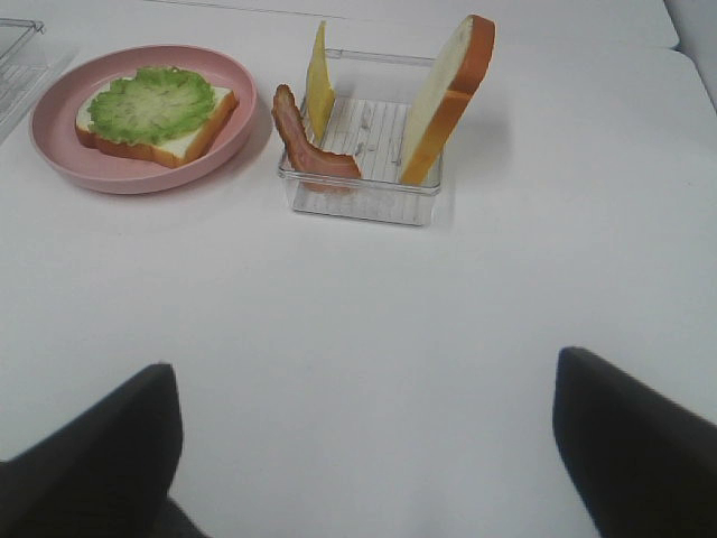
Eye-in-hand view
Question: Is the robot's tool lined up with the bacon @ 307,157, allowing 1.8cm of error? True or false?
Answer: False

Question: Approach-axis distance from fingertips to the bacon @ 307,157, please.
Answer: Roughly 36.2cm ahead of the tips.

